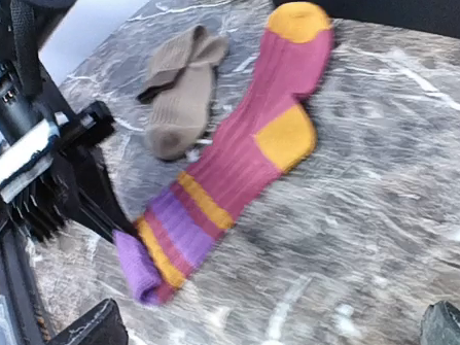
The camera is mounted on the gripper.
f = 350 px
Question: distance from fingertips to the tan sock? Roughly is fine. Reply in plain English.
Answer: The tan sock is 13 inches away.

